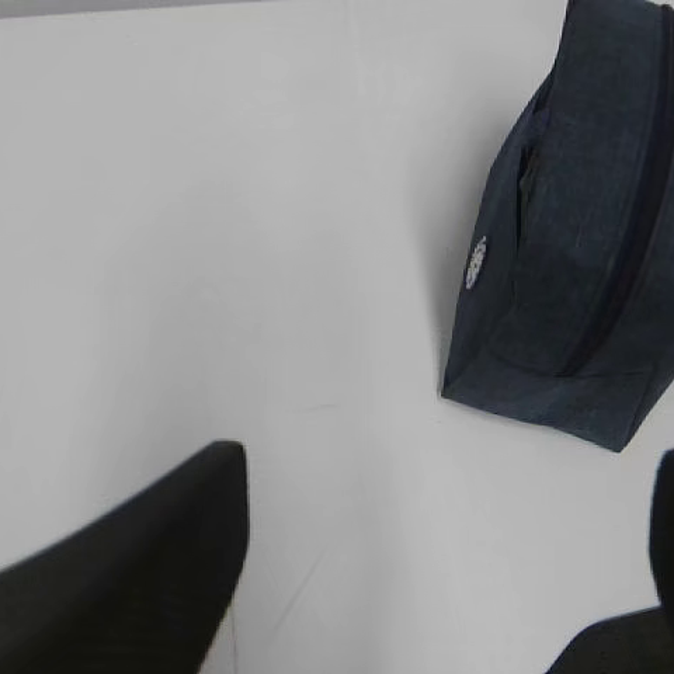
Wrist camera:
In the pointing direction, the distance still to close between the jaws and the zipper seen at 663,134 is twenty-three centimetres.
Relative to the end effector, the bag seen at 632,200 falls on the right.
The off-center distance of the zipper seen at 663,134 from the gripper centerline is ten centimetres to the right.
